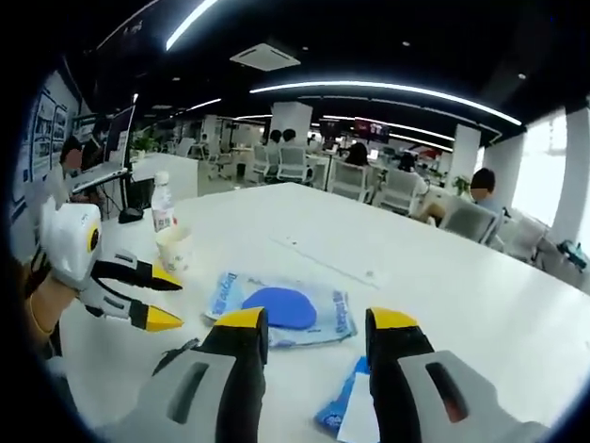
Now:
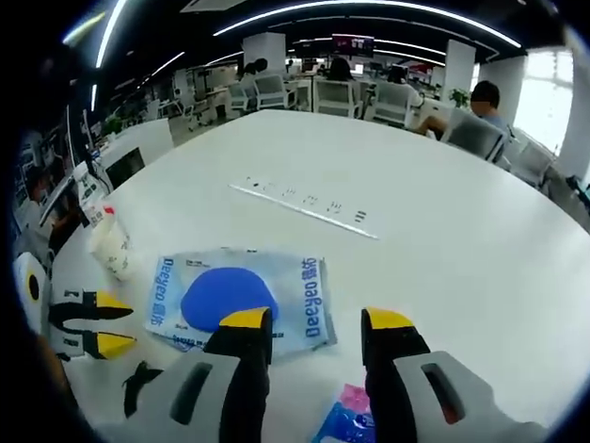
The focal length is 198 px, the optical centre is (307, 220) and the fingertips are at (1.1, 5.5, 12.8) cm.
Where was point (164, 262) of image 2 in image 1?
[228, 275]
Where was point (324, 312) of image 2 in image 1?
[349, 318]
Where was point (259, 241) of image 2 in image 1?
[301, 277]
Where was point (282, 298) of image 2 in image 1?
[321, 310]
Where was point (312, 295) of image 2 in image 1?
[341, 309]
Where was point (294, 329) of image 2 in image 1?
[328, 327]
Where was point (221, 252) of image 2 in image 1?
[276, 278]
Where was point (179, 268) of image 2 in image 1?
[241, 282]
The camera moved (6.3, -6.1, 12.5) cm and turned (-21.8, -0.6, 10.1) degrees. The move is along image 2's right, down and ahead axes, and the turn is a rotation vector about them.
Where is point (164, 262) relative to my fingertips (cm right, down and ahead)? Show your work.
Match in image 1: (228, 275)
Lens distortion: too large to triangulate
Depth ≈ 20.7 cm
Right of the camera ≈ -19.0 cm
Down from the camera ≈ 5.6 cm
Offset = (right, down, depth) − fingertips = (-19.0, 5.6, 20.7) − (1.1, 5.5, 12.8) = (-20.1, 0.1, 7.9) cm
Between the fingers? no
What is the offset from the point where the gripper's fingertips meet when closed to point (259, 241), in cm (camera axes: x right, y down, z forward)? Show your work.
Match in image 1: (301, 277)
Lens distortion: small
With the camera's turn undone = (301, 277) rotated by (21.8, 0.6, -10.1) degrees = (306, 200)
Shift in x = 306 − 259 = 47 px
Pixels from centre = 306 − 307 = -1 px
Depth = (focal length × move right − pixels from centre × move ahead) / shift = (198 × 6.3 − (-1) × 12.5) / 47 = (1247.4 − (-12.5)) / 47 = 1259.9 / 47 = 26.8 cm
Right of the camera ≈ -6.8 cm
Down from the camera ≈ 3.0 cm
Offset = (right, down, depth) − fingertips = (-6.8, 3.0, 26.8) − (1.1, 5.5, 12.8) = (-7.9, -2.5, 14.0) cm
Between the fingers? no
